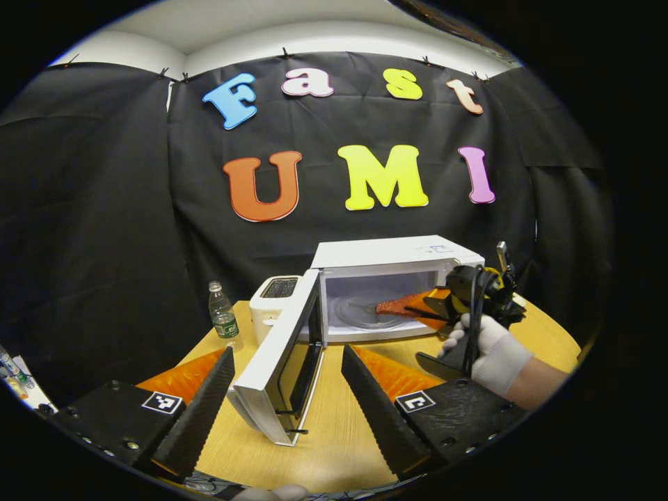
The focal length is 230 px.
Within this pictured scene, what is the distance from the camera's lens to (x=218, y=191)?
73.4 cm

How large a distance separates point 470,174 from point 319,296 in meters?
0.878

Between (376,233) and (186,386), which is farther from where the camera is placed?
(376,233)

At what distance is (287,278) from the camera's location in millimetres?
613

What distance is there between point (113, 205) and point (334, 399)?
900 millimetres

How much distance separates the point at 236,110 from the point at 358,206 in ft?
2.235

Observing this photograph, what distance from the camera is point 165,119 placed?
1.868 ft

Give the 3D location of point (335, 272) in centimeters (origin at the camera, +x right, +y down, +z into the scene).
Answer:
(0.4, 5.1, 45.4)

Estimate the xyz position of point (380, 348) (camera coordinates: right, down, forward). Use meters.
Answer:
(0.123, 0.270, 0.490)

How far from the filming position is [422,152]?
80.1 centimetres

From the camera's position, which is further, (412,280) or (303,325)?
(412,280)

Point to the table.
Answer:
(337,431)

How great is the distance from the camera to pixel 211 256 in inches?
31.18

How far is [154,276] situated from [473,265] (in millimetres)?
974

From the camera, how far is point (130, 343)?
47.8cm

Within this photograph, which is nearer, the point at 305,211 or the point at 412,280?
the point at 412,280

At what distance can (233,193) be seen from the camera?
0.745 meters

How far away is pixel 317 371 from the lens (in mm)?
421
